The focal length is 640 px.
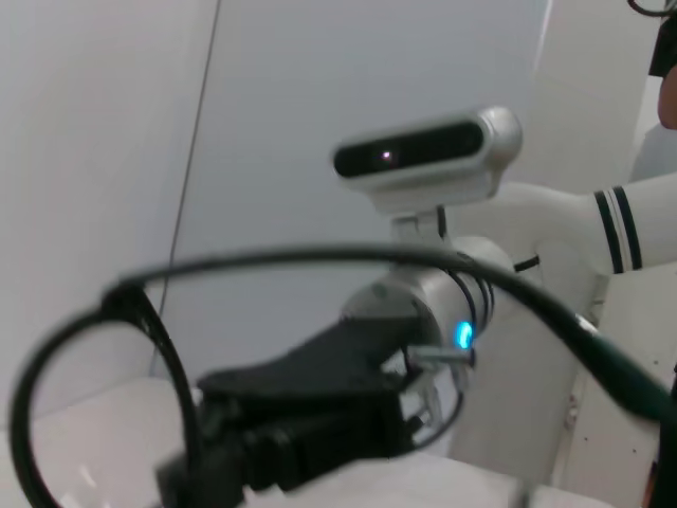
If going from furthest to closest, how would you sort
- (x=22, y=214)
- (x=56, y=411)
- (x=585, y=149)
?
1. (x=585, y=149)
2. (x=56, y=411)
3. (x=22, y=214)

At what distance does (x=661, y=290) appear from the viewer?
1672mm

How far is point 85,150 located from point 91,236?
0.292 feet

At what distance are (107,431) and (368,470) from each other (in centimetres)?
26.6

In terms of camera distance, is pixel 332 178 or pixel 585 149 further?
pixel 585 149

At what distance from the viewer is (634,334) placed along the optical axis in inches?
66.95

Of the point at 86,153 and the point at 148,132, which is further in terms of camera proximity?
the point at 148,132

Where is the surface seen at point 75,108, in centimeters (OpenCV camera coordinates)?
(-23.0, -13.3, 58.4)

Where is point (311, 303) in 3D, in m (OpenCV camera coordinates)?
(-0.025, 0.057, 0.794)

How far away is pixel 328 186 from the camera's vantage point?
2.558ft

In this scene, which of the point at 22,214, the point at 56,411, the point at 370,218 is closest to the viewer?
the point at 22,214

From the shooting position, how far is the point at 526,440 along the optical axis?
174.1cm

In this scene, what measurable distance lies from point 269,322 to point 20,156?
0.368 meters

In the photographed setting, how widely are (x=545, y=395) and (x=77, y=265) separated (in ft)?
4.765

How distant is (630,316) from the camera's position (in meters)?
1.700

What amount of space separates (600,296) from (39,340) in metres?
1.538

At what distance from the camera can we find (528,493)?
2.326ft

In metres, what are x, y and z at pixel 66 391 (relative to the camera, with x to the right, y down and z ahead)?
(-0.273, 0.138, 0.669)

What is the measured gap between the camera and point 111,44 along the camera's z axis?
2.023 feet

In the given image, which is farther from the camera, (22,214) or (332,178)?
(332,178)

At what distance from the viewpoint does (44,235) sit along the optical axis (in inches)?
22.70

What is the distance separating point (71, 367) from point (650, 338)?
150.0 cm

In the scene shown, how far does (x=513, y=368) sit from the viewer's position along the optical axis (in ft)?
5.419
